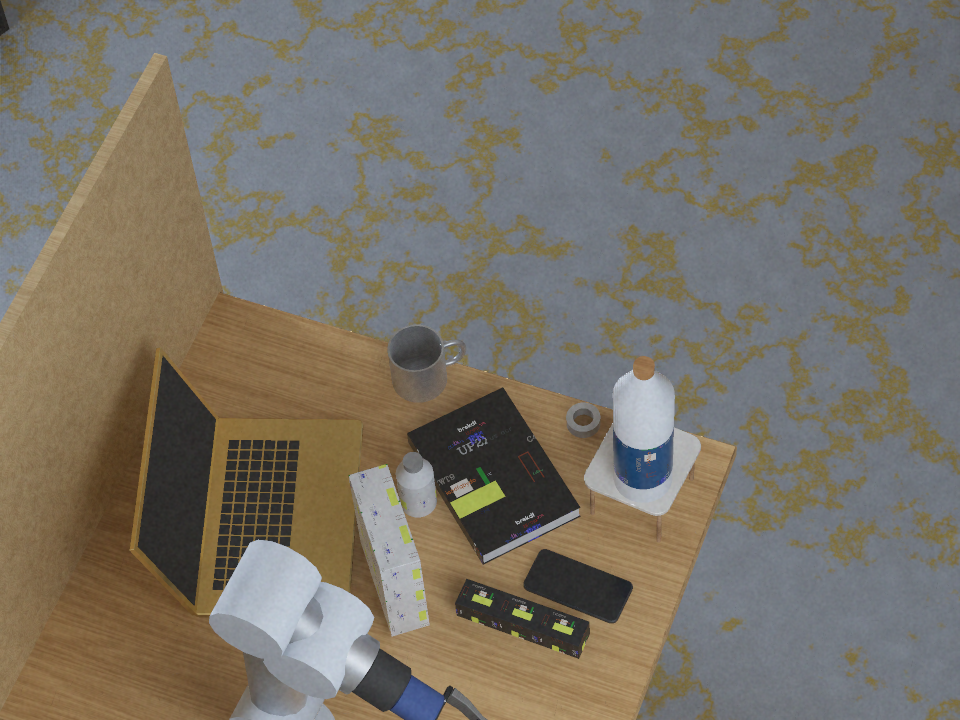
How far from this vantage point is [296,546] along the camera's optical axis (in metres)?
3.876

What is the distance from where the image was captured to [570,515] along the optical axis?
3.878m

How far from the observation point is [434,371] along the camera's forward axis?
3960 millimetres

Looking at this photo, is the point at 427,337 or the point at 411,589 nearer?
the point at 411,589

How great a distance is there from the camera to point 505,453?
392.7 centimetres

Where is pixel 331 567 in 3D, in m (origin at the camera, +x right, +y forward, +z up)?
(-0.225, 3.853, -0.314)

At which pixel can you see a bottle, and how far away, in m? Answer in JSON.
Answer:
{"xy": [643, 432], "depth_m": 3.609}

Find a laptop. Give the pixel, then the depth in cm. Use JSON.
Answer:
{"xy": [238, 491], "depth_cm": 393.3}

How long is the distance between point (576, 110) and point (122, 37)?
966mm

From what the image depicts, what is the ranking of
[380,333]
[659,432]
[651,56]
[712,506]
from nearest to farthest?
[659,432]
[712,506]
[380,333]
[651,56]

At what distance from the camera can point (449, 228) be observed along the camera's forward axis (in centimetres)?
499.0

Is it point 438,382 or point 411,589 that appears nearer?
point 411,589

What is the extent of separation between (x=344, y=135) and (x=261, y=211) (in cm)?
24.3

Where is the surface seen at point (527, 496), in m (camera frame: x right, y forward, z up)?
(0.072, 3.884, -0.208)

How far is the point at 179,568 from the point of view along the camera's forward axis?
378.9cm

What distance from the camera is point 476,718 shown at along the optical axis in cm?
340.0

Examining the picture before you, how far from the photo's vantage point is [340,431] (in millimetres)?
3982

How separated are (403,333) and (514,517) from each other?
1.161 feet

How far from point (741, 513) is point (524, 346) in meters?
0.540
